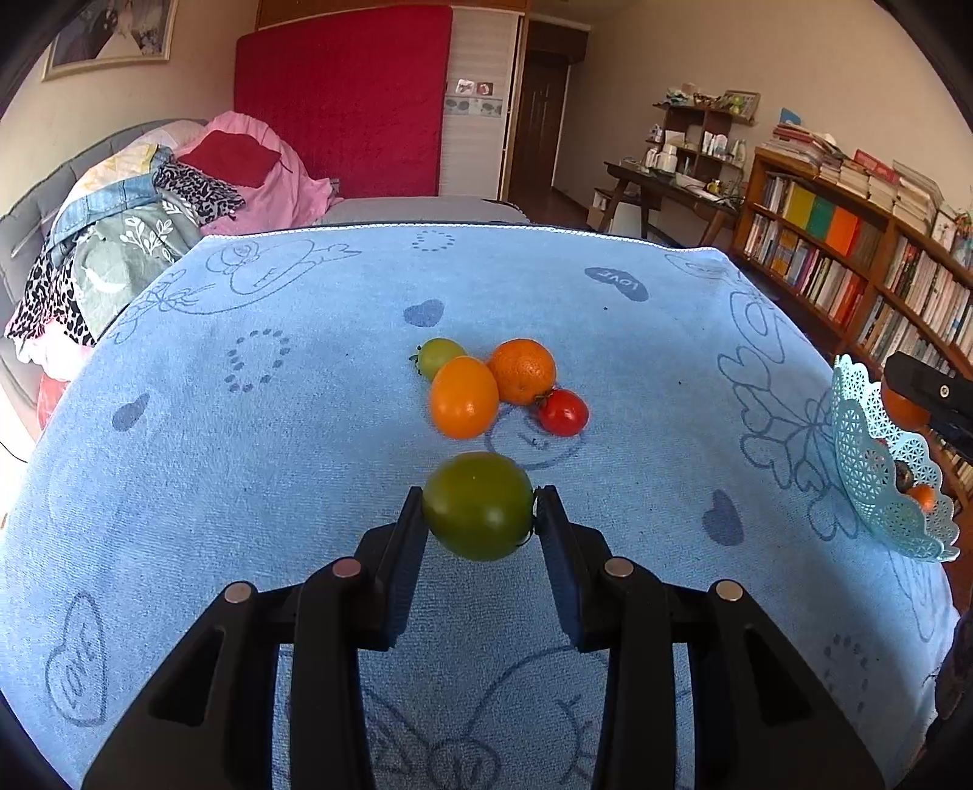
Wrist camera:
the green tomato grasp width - 0.032 m
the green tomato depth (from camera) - 0.100 m
